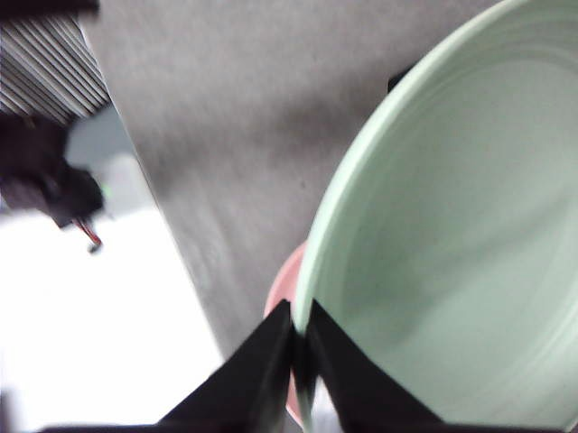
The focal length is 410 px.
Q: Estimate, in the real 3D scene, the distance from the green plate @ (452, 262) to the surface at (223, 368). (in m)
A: 0.116
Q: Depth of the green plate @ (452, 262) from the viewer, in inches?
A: 6.6
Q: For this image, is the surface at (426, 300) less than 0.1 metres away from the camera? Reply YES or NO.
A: NO
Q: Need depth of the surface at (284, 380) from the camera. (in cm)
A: 9.9
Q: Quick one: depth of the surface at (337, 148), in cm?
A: 45.5
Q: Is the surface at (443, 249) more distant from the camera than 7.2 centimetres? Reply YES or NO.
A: YES
